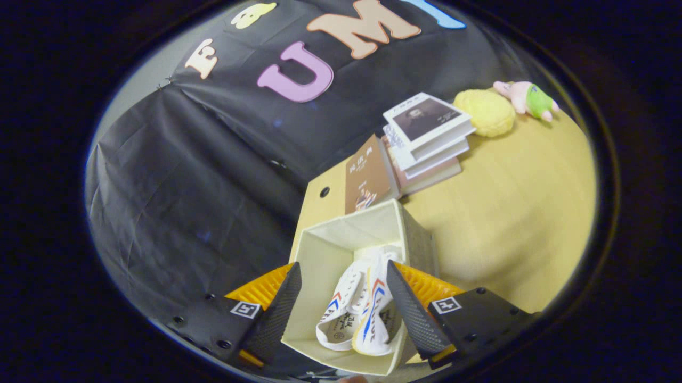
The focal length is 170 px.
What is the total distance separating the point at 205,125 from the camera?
0.636 metres

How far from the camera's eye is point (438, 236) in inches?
11.81

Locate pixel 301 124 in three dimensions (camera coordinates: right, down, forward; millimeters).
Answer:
(-218, -427, 791)

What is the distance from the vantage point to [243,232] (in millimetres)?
695

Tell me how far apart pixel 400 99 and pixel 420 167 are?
1.641 ft

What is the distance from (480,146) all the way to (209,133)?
3.753 ft

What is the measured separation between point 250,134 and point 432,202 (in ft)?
3.179

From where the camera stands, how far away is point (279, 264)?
770mm

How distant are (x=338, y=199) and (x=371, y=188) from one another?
22.6cm

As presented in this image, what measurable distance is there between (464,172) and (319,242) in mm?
369

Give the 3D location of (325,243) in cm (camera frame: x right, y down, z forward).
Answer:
(-4.0, 10.5, 34.2)

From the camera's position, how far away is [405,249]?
162 millimetres

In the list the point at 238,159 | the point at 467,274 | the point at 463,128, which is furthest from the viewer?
the point at 238,159

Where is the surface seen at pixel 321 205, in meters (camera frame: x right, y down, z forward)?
(-0.095, 0.030, 0.698)

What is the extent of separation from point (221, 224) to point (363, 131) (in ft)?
2.739

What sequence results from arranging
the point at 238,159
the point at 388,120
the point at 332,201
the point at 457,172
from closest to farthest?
1. the point at 457,172
2. the point at 388,120
3. the point at 332,201
4. the point at 238,159

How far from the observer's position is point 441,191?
13.89 inches

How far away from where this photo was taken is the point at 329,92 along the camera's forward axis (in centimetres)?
63.9

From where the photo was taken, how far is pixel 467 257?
23.7 centimetres

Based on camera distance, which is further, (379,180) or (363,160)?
(363,160)

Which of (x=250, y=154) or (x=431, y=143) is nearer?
(x=431, y=143)

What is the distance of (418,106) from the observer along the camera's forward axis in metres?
0.412
